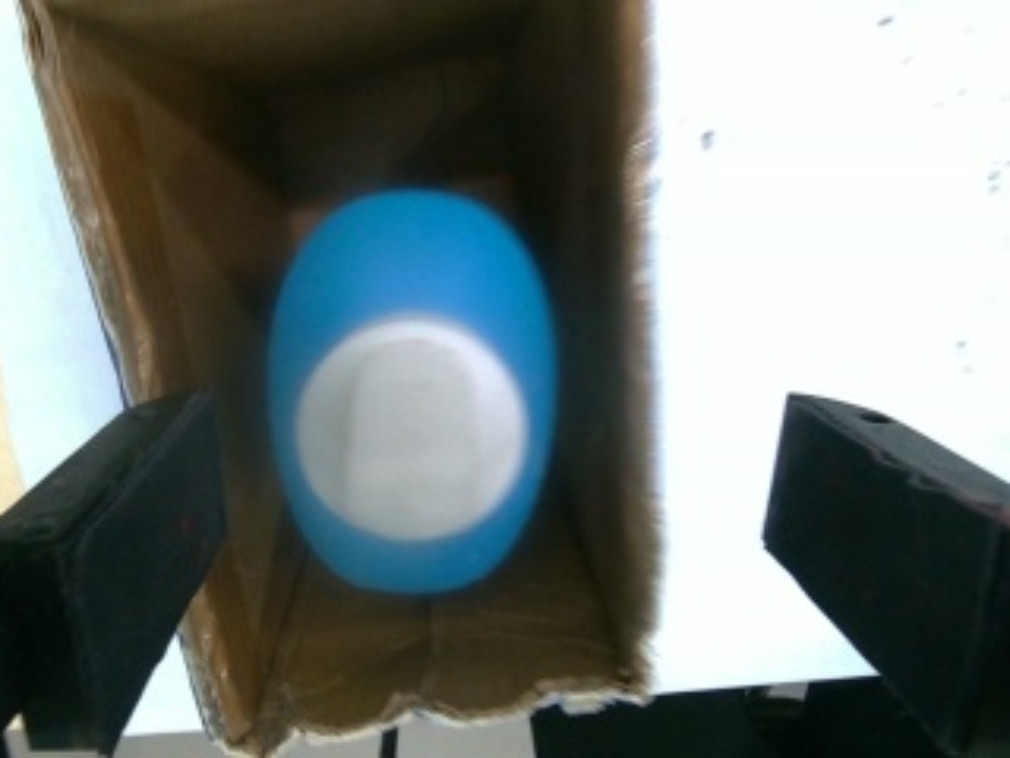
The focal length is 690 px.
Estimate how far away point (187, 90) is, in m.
0.173
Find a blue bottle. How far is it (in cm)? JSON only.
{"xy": [415, 342], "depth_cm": 11.7}
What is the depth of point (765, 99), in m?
0.294
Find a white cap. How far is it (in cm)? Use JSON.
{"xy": [408, 415], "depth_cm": 12.0}
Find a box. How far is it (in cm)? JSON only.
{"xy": [241, 112], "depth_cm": 22.6}
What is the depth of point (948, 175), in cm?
29.9
